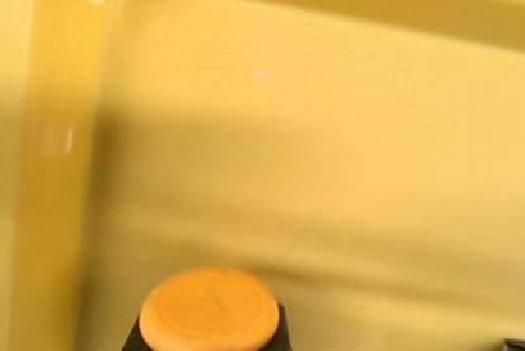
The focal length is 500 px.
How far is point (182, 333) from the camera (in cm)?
12.2
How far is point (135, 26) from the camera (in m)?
0.157
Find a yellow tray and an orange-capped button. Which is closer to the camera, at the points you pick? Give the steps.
Yellow tray: at (372, 111), depth ≈ 15.9 cm
Orange-capped button: at (207, 318), depth ≈ 12.6 cm
Comparison: 12.6 < 15.9
Closer: orange-capped button
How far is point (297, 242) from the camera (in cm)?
17.0
